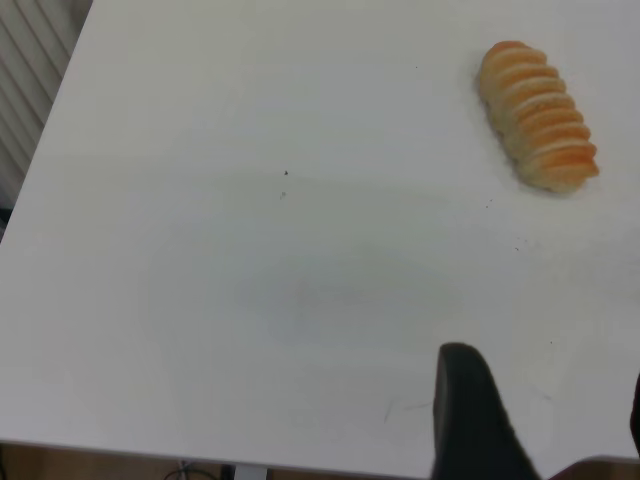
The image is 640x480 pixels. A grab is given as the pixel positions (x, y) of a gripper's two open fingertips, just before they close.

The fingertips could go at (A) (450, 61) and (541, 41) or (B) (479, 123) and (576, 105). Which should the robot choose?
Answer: B

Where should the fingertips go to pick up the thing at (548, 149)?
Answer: [[502, 162], [592, 141]]

